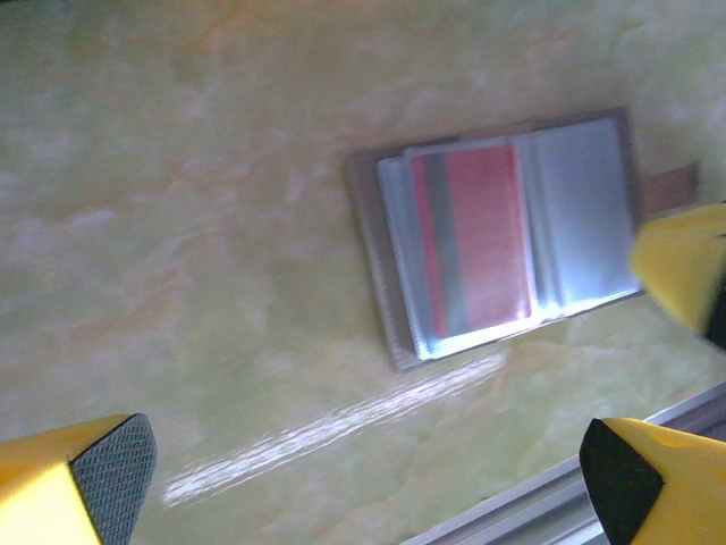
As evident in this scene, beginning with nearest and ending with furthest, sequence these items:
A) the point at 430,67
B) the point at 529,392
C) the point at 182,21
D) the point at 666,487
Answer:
the point at 666,487 → the point at 182,21 → the point at 430,67 → the point at 529,392

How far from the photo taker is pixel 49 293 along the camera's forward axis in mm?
176

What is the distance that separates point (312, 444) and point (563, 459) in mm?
140

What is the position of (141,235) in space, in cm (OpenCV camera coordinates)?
(-9.2, -1.5, 18.4)

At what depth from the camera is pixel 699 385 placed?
0.266 meters

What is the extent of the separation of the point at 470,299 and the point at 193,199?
13.3cm

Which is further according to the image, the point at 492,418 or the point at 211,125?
the point at 492,418

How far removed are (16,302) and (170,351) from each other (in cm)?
6.0

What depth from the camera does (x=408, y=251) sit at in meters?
0.208

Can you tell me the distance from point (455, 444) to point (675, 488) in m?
0.163

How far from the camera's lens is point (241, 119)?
0.192 metres

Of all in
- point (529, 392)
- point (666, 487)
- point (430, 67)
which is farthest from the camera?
point (529, 392)

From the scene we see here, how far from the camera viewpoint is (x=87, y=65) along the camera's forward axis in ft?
0.576

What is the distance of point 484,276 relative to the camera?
21.5cm

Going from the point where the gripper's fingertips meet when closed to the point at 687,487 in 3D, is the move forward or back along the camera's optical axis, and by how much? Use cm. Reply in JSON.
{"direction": "back", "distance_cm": 2.6}

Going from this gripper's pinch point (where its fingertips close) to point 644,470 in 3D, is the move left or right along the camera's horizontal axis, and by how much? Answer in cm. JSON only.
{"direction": "right", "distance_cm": 4.9}

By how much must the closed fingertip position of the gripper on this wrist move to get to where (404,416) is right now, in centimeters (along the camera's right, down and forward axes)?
(1.9, 4.0, 12.2)

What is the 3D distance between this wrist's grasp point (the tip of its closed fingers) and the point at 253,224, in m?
0.122

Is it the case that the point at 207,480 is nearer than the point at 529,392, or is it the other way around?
the point at 207,480

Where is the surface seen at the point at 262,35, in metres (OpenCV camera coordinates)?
(-0.044, -0.103, 0.192)

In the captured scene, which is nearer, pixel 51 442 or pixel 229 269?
pixel 51 442

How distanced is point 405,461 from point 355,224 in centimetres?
11.8

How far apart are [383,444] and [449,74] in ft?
0.598

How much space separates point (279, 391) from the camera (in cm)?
20.1

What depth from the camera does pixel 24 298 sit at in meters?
0.174

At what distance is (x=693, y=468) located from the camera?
68 millimetres

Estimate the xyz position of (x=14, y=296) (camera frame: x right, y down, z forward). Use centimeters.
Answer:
(-13.7, 1.0, 17.3)
